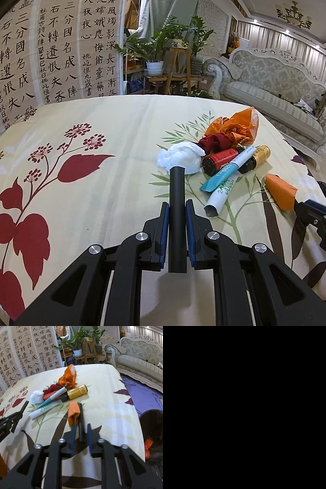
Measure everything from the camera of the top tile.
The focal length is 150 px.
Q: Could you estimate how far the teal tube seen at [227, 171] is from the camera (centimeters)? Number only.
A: 16.6
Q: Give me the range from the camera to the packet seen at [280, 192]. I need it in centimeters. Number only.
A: 14.7
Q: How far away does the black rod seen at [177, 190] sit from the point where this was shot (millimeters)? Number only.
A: 131
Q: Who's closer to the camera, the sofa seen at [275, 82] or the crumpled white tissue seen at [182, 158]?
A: crumpled white tissue
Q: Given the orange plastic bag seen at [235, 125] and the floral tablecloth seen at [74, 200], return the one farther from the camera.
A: orange plastic bag
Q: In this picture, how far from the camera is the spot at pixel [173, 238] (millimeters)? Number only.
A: 104
